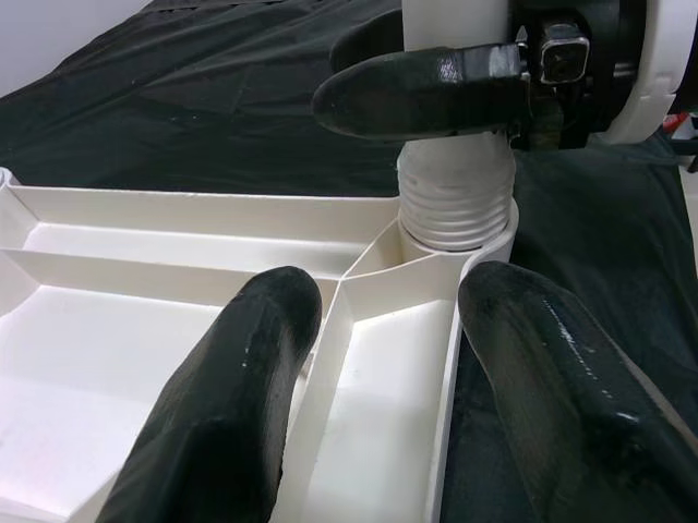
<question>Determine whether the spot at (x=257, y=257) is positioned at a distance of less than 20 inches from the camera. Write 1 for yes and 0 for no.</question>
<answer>1</answer>
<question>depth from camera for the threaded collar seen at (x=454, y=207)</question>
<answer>~6.9 inches.</answer>
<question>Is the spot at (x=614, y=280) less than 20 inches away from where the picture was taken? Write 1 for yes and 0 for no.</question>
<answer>1</answer>
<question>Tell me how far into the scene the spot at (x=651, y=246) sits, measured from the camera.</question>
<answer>~8.9 inches.</answer>
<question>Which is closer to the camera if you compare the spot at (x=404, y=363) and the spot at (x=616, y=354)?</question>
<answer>The spot at (x=616, y=354).</answer>
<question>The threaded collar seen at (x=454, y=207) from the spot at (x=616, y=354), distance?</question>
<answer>~4.7 inches.</answer>
